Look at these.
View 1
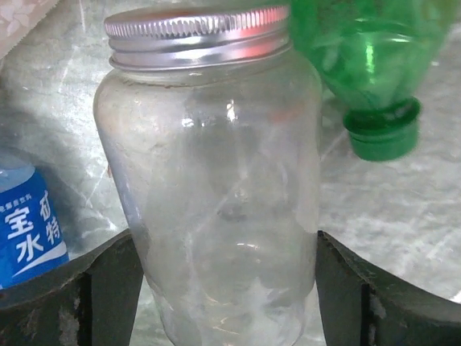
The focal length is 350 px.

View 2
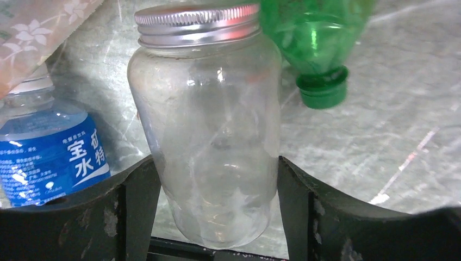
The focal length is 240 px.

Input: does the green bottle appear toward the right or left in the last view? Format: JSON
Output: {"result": "right"}
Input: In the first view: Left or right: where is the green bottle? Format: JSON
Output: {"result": "right"}
